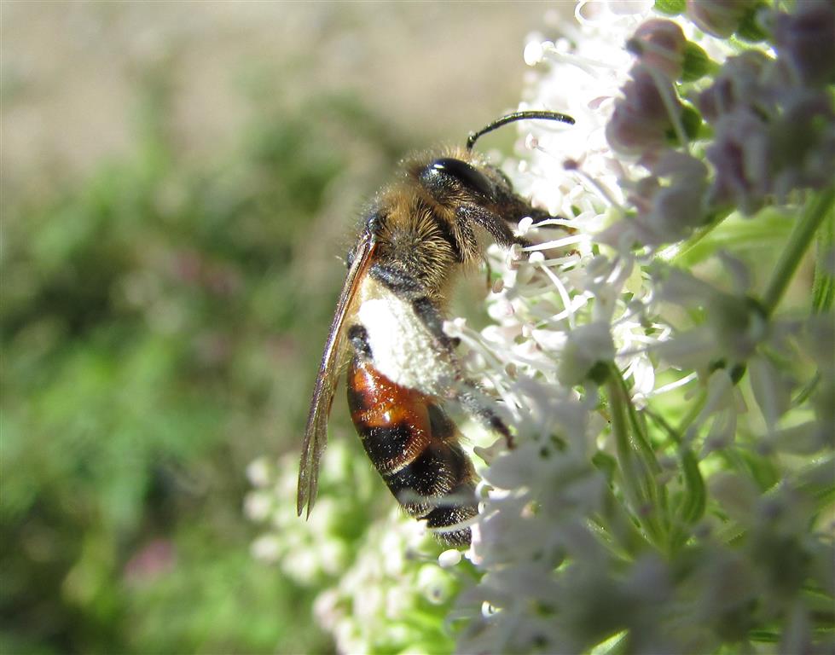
At what distance from the camera does the andrena rosae bee @ (413, 330) appear? Answer in a sentence.
=> From the lens, the andrena rosae bee @ (413, 330) is about 3.4 centimetres away.
Is the surface at (795, 117) more distant from the camera than 4.2 centimetres? Return a boolean.
=> false
So how far away from us is the surface at (832, 117) in this picture? Answer in a sentence.
=> The surface at (832, 117) is at a depth of 2.6 centimetres.
